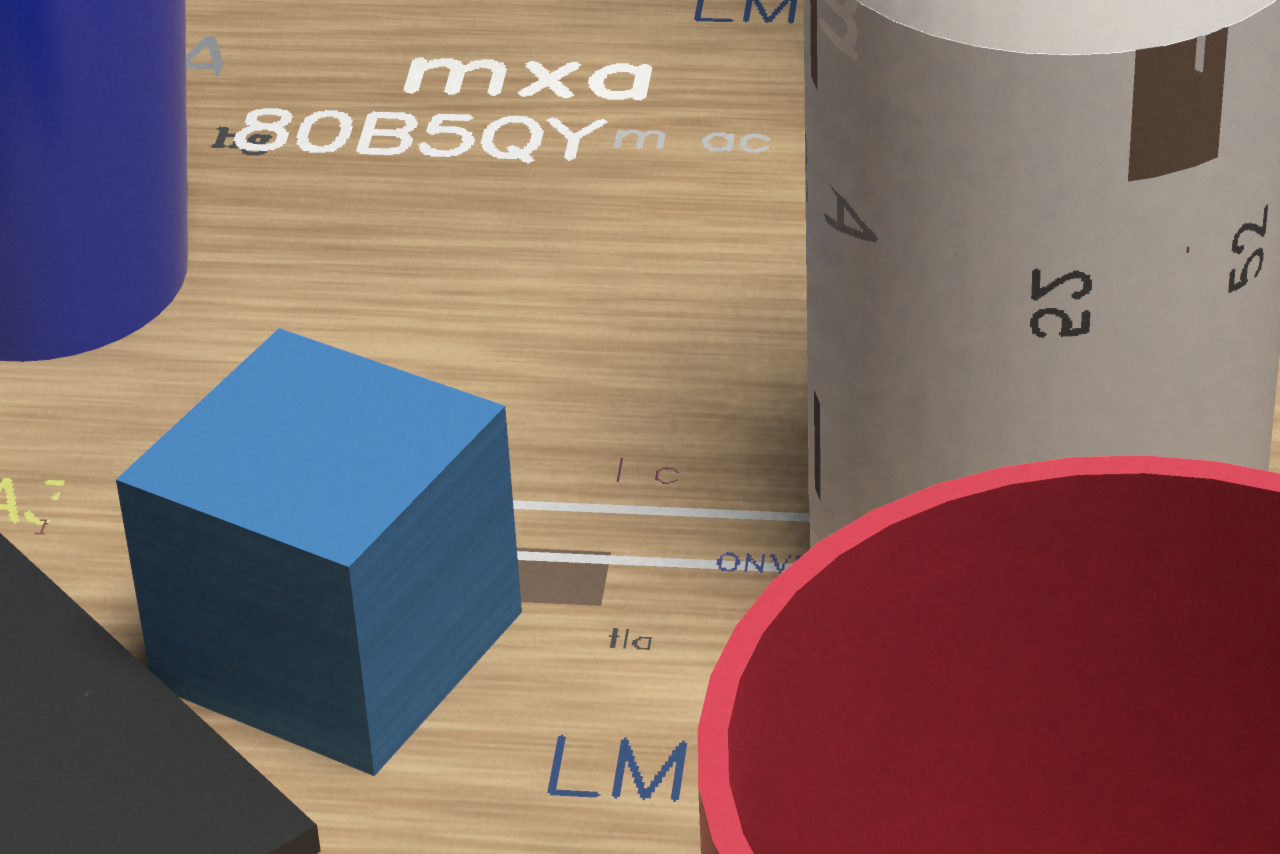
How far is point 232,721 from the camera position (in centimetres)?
49.7

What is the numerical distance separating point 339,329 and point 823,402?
117 millimetres

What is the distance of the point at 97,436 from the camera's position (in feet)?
1.802

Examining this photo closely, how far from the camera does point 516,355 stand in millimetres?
562

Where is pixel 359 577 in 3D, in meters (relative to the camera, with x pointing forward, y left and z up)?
(0.465, 0.038, -0.020)

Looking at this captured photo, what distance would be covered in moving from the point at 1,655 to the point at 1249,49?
0.201m

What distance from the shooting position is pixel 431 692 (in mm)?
494

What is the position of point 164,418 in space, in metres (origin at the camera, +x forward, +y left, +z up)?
(0.552, 0.076, 0.001)

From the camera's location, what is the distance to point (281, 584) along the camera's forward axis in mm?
472

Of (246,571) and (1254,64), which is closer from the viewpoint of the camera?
(1254,64)

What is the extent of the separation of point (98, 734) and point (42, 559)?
0.155 ft

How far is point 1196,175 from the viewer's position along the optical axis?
1.422 feet

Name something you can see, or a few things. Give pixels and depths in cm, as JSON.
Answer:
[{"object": "cube", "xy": [324, 547], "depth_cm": 46.5}]

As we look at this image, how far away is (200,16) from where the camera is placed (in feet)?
2.122

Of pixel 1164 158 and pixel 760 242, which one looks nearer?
pixel 1164 158

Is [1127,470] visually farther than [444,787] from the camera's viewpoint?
No

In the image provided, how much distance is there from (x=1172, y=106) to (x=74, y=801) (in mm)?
179

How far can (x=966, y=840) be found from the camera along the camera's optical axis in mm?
399
